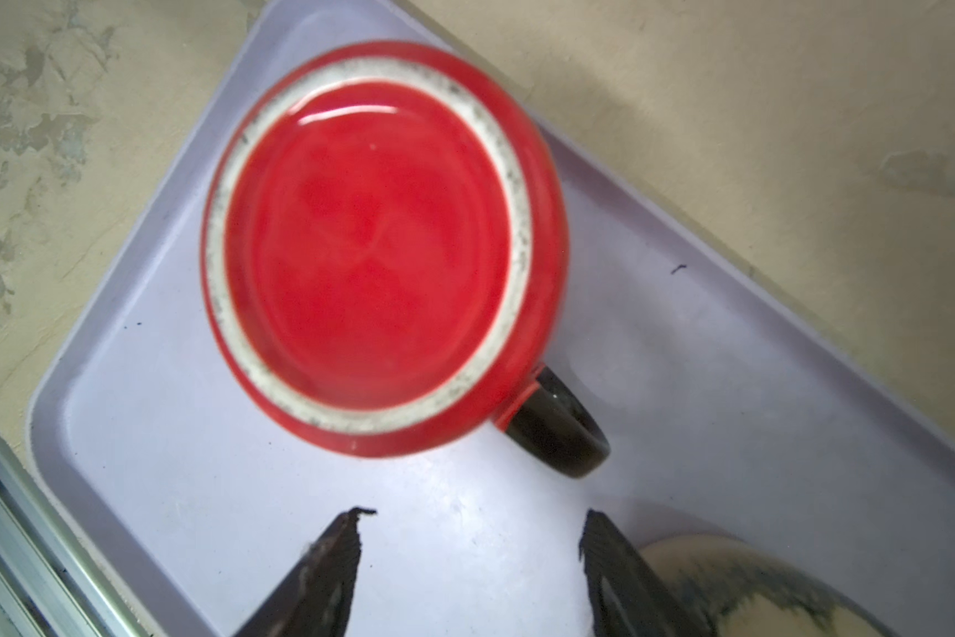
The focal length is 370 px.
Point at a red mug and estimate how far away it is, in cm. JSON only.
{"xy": [387, 245], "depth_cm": 7.9}
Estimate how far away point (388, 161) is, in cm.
7.7
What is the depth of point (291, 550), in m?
0.173
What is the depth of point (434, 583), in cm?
16.1
